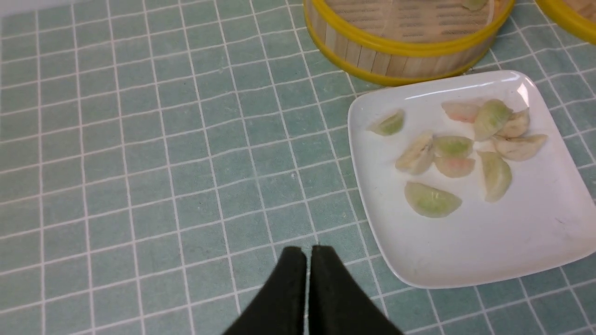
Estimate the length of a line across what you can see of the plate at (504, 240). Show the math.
Actual size ≈ 23.8 cm
Opposite edges: (361, 199), (572, 161)
Size in pixels = √((572 - 361)² + (199 - 161)²) = 214 px
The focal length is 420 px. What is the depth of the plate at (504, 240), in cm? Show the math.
Distance from the camera = focal length · actual size / size in pixels = 420 · 23.8 / 214 = 46.7 cm
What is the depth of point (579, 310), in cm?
42.2
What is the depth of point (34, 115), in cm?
51.3
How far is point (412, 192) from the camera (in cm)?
45.6
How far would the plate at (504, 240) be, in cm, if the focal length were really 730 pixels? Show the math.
Distance from the camera = focal length · actual size / size in pixels = 730 · 23.8 / 214 = 81.2 cm
